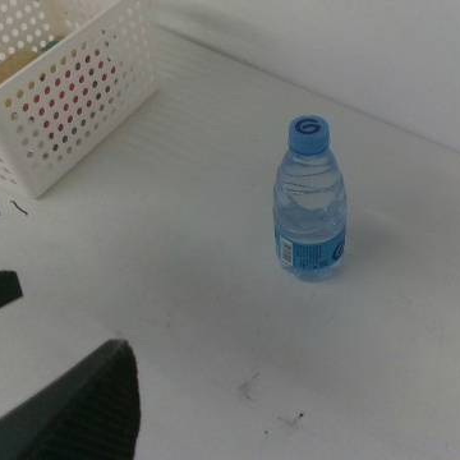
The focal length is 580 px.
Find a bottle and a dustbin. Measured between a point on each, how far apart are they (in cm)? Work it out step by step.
Bottle: pixel (312, 203), depth ~ 46.5 cm
Dustbin: pixel (26, 88), depth ~ 53.9 cm
Gap in the image plane ~ 28.4 cm
Depth gap = 53.9 - 46.5 = 7.4 cm
Straight-line distance = sqrt(gap in the image plane**2 + depth gap**2) = sqrt(28.4**2 + 7.4**2) = 29.3 cm
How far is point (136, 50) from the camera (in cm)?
67.1
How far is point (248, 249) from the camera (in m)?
0.586
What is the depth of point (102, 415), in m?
0.098
